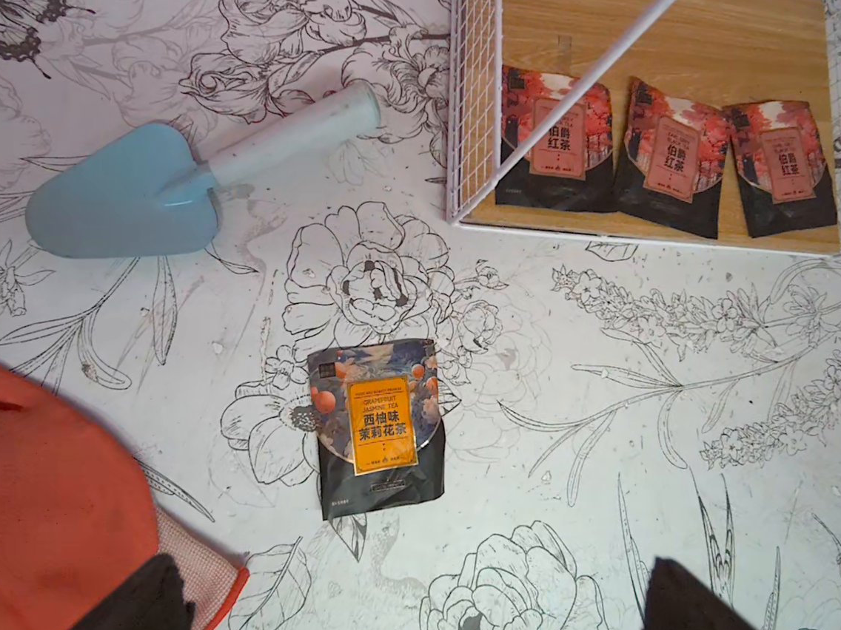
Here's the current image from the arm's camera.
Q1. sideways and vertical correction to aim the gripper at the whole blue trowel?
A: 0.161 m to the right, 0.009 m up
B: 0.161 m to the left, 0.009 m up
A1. B

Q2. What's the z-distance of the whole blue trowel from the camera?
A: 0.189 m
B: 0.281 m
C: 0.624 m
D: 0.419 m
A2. B

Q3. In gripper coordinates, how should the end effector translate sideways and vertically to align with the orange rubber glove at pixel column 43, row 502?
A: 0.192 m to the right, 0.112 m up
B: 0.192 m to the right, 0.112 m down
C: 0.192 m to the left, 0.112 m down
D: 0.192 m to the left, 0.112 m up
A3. C

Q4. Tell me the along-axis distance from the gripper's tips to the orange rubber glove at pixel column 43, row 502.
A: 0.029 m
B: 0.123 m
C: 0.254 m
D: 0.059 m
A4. B

